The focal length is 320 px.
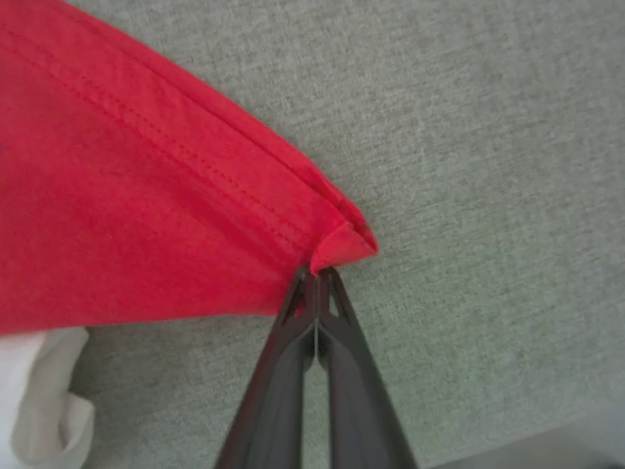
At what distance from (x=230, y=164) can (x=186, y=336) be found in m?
0.06

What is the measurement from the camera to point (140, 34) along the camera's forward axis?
11.2 centimetres

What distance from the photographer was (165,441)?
119 millimetres

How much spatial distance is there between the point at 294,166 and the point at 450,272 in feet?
0.23

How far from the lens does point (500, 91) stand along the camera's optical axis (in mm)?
115

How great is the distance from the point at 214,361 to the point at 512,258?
0.381ft

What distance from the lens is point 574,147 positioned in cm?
11.4

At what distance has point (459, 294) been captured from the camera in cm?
12.0

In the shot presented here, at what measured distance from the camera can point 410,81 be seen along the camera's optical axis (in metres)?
0.11

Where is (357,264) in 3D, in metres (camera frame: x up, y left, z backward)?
(-0.011, -0.016, -0.119)

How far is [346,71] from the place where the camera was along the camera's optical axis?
113 millimetres

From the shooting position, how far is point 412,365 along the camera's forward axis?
12.1cm

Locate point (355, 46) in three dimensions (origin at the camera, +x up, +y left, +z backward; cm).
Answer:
(6.6, -1.5, -11.3)

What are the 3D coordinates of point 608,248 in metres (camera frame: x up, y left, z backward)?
(-0.005, -0.110, -0.117)

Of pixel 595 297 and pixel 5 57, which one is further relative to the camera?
pixel 595 297

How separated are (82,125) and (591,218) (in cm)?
18.0

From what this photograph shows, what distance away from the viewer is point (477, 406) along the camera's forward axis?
122mm
